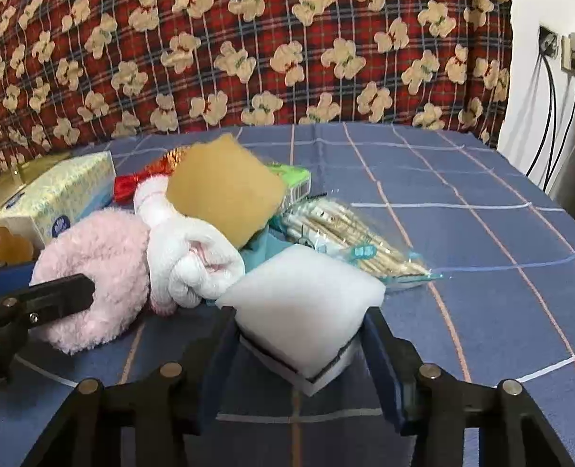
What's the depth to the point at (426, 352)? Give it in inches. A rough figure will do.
Around 5 inches
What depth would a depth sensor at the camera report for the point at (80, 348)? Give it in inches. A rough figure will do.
Around 5 inches
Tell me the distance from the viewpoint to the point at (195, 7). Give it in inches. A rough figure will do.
Around 14 inches
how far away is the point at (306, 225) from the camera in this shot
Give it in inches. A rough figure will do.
Around 8 inches
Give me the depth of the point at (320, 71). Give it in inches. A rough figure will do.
Around 18 inches
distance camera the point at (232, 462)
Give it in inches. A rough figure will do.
Around 4 inches
